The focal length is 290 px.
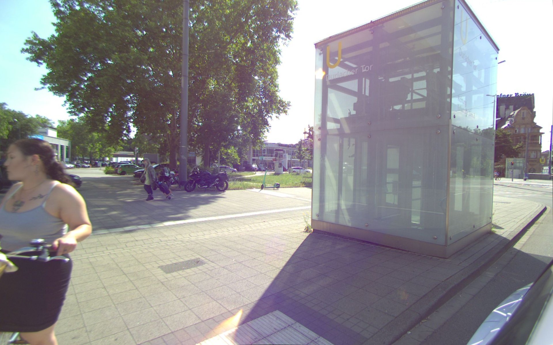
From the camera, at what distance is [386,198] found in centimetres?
532

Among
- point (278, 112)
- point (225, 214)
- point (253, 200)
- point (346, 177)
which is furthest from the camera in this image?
point (278, 112)

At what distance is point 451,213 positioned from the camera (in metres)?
4.64

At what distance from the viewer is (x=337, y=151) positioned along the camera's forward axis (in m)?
6.12

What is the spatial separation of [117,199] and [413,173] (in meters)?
9.98

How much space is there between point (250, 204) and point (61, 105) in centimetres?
2423

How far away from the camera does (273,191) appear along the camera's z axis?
47.4 ft

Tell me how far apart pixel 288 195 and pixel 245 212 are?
15.6 feet

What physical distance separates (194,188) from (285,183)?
23.6ft

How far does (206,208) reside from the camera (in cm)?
923

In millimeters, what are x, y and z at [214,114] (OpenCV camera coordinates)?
(-3445, -3102, 16831)

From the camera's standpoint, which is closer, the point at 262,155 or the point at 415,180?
the point at 415,180

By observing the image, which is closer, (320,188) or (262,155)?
(320,188)

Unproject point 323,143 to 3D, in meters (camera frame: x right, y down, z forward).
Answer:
(1.13, -0.55, 6.38)

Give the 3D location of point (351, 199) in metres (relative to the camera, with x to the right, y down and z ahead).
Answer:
(1.62, 0.59, 5.86)

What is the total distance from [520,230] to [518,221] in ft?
5.19

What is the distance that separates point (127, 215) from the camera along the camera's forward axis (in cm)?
779

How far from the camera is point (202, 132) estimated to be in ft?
56.1

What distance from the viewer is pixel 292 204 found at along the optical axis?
35.0ft

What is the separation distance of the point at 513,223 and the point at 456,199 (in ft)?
15.3

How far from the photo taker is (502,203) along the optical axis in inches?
500

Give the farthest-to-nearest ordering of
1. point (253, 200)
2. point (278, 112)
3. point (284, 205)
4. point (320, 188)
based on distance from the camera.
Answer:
point (278, 112)
point (253, 200)
point (284, 205)
point (320, 188)
